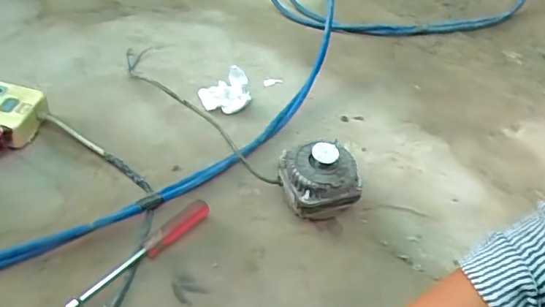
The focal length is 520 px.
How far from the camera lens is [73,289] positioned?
1.659 feet

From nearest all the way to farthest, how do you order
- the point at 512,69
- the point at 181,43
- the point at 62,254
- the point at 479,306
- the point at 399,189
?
1. the point at 479,306
2. the point at 62,254
3. the point at 399,189
4. the point at 181,43
5. the point at 512,69

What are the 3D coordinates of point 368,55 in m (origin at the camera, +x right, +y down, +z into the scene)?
(0.156, -0.158, 0.836)

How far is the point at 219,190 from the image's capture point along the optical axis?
0.614m

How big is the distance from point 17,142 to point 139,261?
219mm

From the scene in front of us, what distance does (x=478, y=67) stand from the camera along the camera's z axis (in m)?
0.861

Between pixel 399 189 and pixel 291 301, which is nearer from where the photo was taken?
pixel 291 301

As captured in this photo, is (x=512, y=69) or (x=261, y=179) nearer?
(x=261, y=179)

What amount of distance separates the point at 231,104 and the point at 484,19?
21.98 inches

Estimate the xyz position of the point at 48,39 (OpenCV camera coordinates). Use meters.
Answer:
(-0.327, -0.167, 0.753)

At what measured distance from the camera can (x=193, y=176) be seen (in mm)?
610

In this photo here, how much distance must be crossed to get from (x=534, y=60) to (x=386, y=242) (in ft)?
1.644

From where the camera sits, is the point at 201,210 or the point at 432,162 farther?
the point at 432,162

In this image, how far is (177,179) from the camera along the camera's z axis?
62.2cm

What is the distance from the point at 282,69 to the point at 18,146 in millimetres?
402

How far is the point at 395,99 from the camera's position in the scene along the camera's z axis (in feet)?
2.525

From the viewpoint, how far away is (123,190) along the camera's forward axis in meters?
0.593

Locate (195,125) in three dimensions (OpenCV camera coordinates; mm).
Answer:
(-103, -38, 692)

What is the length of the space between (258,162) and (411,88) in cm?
29.2

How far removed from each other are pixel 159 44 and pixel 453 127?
449 mm

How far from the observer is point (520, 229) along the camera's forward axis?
34.6cm

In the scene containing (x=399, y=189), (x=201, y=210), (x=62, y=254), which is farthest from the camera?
(x=399, y=189)

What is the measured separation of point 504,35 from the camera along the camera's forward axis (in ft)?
3.132
